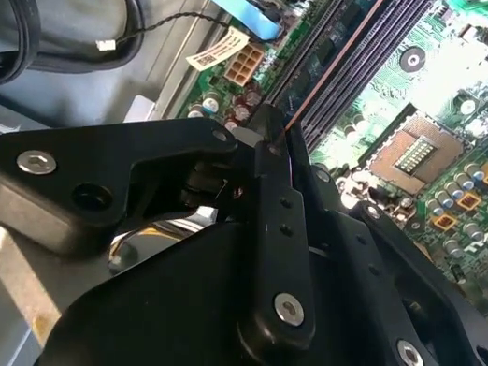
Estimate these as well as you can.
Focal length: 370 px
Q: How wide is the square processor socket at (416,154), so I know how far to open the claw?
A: ~0.039 m.
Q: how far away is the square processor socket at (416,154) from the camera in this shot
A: ~0.195 m.
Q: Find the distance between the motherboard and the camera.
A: ~0.169 m.
